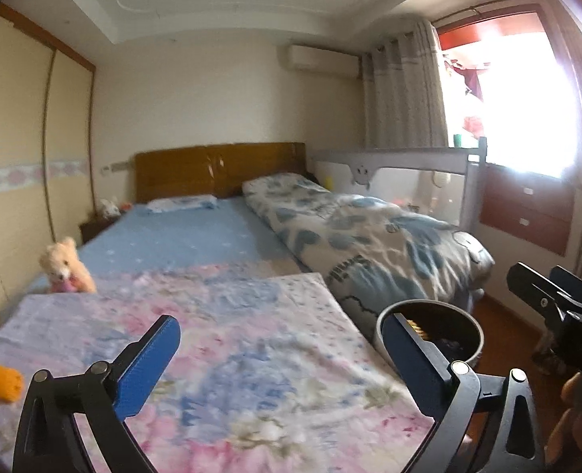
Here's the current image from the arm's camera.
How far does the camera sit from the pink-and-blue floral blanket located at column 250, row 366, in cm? 31
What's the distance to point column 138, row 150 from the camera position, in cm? 207
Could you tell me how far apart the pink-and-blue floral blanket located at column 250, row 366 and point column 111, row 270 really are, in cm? 80
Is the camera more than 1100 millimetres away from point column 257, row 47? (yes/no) Yes
